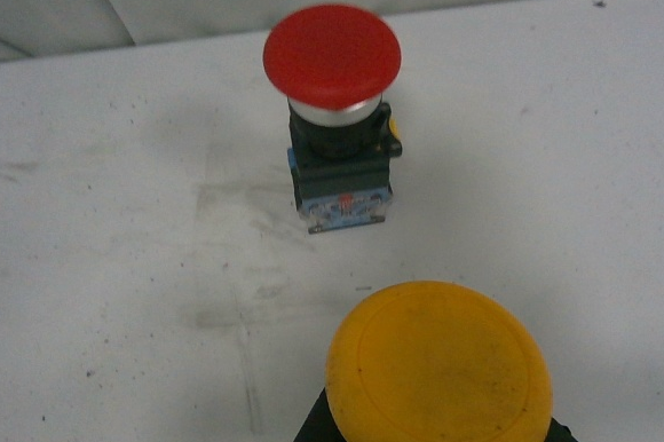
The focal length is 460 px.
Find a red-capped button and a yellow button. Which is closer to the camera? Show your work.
Red-capped button: pixel (331, 55), depth: about 12.6 cm
Yellow button: pixel (437, 384), depth: about 7.0 cm
Depths: 7.0 < 12.6
Closer to the camera: yellow button
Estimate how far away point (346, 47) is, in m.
0.127
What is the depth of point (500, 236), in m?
0.188
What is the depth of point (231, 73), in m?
0.224
